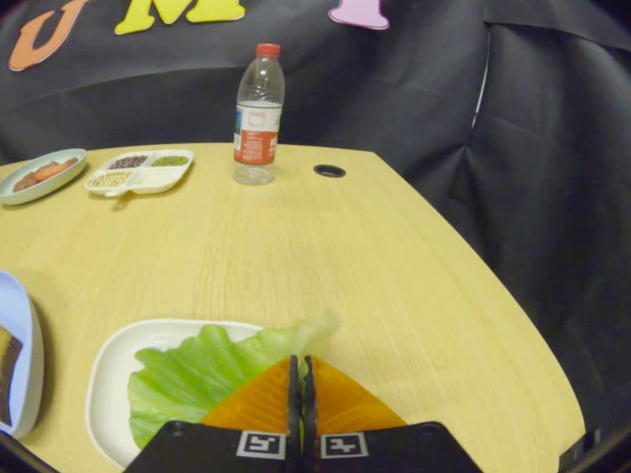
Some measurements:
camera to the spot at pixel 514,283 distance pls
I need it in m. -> 0.590
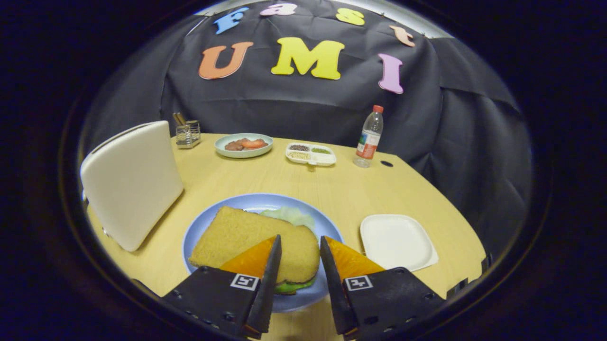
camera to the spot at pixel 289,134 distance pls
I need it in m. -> 0.775
